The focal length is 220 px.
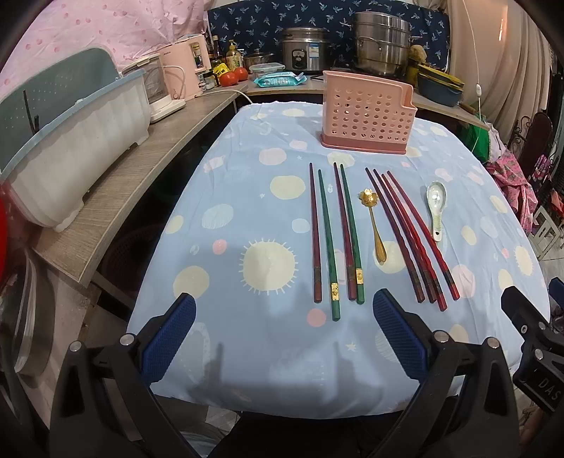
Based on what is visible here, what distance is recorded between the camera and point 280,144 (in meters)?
0.40

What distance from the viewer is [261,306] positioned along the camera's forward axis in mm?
210

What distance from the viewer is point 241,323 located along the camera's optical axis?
7.82 inches

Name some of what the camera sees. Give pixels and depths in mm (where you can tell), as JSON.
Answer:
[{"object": "pink perforated utensil holder", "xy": [366, 112], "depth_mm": 328}, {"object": "counter", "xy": [158, 141], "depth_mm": 399}, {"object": "white dish rack", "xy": [70, 151]}, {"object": "white ceramic spoon", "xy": [436, 208], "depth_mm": 277}, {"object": "gold spoon", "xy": [373, 222], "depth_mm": 271}]

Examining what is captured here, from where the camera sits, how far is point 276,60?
3.127ft

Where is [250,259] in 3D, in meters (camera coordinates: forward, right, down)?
(0.245, -0.037, 0.036)

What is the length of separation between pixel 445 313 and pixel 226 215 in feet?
1.00

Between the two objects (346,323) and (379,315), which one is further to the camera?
(346,323)

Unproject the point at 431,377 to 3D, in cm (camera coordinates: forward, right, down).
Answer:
(4.4, 4.8, 4.8)

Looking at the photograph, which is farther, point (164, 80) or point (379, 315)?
point (164, 80)

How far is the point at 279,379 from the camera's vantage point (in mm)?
163

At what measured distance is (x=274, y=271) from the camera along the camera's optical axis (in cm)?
23.5

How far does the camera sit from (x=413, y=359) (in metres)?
0.06

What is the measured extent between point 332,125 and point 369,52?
702mm

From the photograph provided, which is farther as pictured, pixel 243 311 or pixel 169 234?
pixel 169 234

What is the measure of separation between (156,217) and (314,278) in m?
0.60

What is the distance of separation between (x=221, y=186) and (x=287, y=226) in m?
0.13

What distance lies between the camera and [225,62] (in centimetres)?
88.0
